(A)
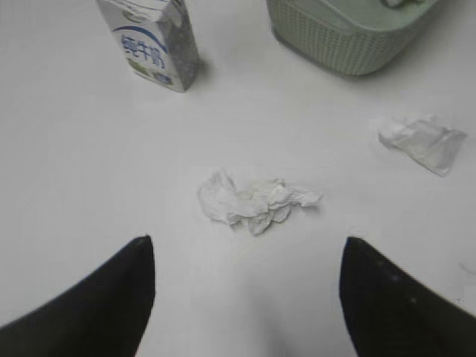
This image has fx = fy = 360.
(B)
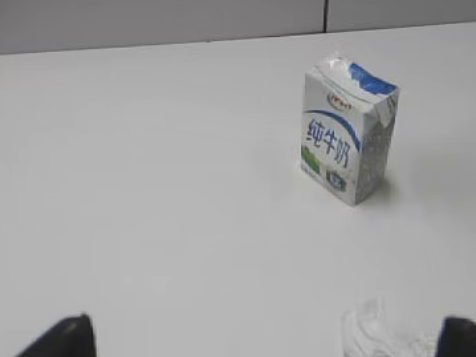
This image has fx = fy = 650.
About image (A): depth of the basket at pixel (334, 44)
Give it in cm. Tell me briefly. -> Close to 31.2 centimetres.
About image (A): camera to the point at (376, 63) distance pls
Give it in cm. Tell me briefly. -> 31.8 centimetres.
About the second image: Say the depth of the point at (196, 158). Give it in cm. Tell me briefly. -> Approximately 56.3 centimetres.
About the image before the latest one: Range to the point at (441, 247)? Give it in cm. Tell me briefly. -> The camera is 29.6 centimetres from the point at (441, 247).
